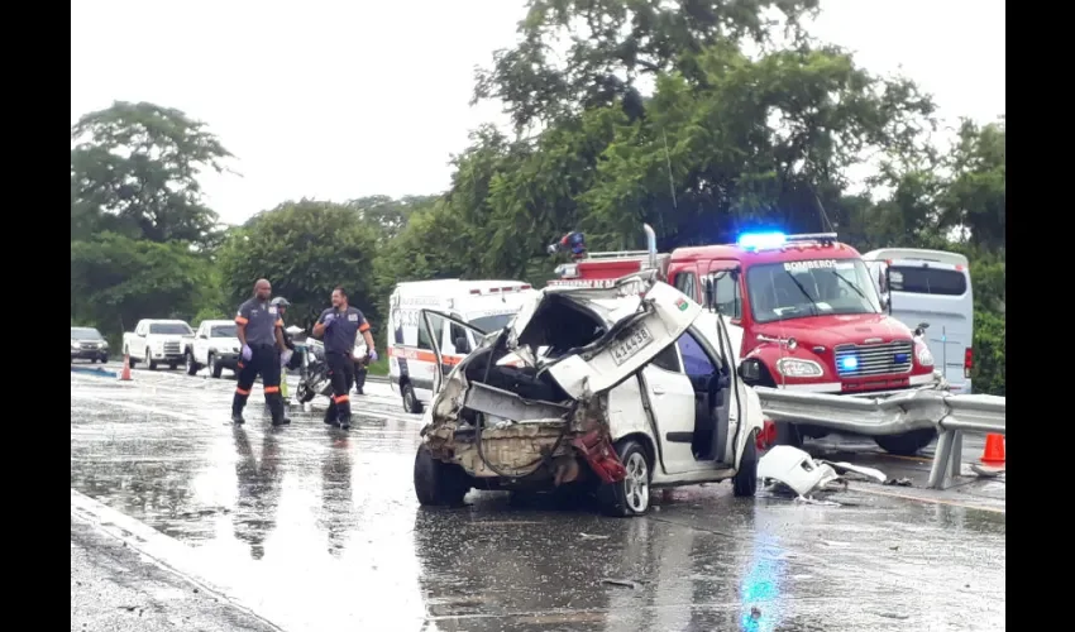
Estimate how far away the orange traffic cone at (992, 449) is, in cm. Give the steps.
Endpoints: (992, 433), (992, 466)
True size ~ 33.4 cm
Size in pixels = 466 - 433 = 33 px
Focal length ~ 1540 px
Depth = focal length * true size / size in pixels = 1540 * 33.4 / 33 = 1558.7 cm
